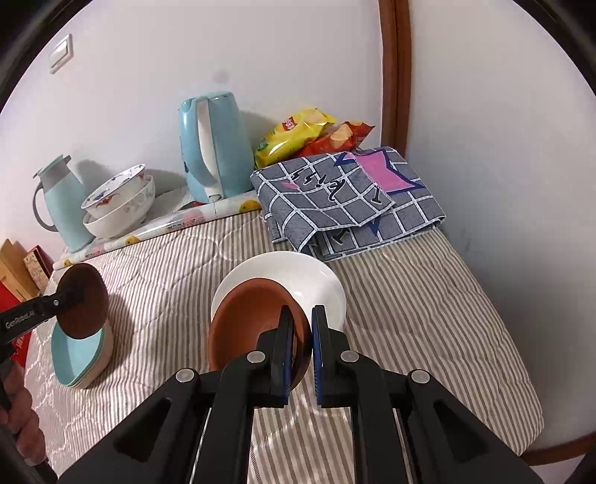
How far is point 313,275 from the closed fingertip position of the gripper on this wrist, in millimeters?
103

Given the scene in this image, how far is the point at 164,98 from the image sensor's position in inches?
13.93

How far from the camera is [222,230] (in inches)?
14.50

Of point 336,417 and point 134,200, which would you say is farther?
point 134,200

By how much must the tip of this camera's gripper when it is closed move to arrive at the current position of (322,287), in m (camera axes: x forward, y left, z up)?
(0.093, -0.018, 0.003)

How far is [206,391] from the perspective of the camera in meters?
0.06

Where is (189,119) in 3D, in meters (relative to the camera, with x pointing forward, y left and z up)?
(0.265, 0.167, 0.198)

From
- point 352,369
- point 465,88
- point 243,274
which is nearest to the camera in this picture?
point 352,369

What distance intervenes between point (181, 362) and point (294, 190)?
0.912 feet

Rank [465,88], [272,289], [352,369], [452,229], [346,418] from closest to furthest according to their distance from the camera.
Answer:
[352,369] < [272,289] < [346,418] < [465,88] < [452,229]

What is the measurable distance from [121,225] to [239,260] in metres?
0.27

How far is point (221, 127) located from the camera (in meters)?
0.33

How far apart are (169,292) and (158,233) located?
0.477 ft

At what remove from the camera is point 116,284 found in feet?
0.98

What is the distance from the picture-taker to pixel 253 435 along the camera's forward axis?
6.45 inches

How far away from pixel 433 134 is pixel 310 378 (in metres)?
0.52

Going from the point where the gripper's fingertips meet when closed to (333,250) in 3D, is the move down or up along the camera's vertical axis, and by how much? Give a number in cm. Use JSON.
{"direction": "up", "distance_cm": 4.1}

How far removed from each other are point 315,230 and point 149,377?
271 mm

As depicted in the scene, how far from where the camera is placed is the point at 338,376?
7.1 centimetres

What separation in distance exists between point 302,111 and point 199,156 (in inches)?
10.18

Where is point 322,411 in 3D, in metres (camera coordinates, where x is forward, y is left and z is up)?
(0.180, -0.018, -0.149)

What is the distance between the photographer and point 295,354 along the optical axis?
0.10 meters

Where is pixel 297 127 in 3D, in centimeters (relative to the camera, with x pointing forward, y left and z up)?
(40.8, 1.2, 25.2)

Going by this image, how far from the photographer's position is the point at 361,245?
12.45 inches

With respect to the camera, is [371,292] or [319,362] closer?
[319,362]

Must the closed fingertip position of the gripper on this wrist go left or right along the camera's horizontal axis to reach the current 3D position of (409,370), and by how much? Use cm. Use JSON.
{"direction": "right", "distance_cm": 10.9}

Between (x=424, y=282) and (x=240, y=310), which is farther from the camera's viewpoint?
(x=424, y=282)
